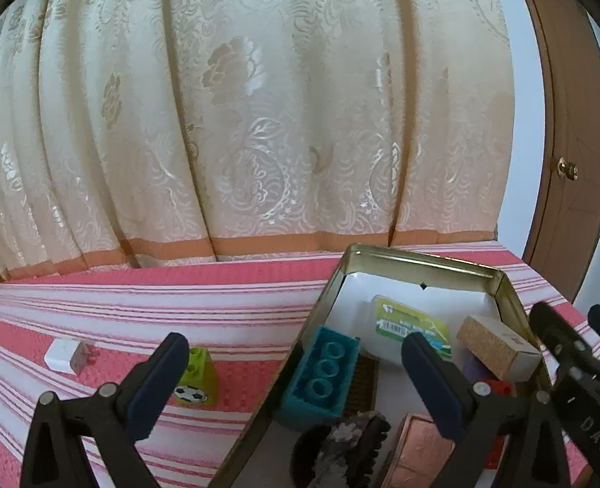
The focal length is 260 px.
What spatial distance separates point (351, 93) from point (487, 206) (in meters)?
0.320

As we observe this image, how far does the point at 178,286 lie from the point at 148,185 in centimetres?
14.4

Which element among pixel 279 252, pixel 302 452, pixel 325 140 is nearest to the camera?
pixel 302 452

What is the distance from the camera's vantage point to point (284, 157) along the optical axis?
30.9cm

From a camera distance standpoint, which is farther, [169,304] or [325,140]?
[325,140]

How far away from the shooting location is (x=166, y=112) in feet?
0.838

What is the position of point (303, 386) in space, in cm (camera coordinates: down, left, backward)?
(8.3, -0.3, -13.4)

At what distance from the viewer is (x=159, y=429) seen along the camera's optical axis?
0.133 meters

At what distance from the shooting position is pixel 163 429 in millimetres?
134

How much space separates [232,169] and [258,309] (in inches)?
7.03

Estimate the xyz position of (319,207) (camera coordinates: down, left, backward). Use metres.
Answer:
(-0.052, -0.028, -0.359)

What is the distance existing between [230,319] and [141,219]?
214 millimetres

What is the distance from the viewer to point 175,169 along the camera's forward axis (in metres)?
0.291

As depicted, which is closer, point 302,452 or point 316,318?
point 302,452

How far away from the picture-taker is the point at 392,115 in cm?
29.0

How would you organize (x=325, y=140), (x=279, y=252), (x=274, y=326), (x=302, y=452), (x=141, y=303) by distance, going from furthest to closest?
(x=279, y=252) → (x=325, y=140) → (x=141, y=303) → (x=274, y=326) → (x=302, y=452)

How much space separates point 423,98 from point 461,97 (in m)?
0.081

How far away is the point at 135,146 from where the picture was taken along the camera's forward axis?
0.269 metres

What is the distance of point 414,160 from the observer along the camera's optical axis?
1.031 feet

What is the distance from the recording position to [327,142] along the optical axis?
1.052 feet

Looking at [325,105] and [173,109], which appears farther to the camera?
[325,105]

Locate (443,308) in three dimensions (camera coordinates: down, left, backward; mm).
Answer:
(68, -158, -242)

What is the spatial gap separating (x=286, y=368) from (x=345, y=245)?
0.851 ft
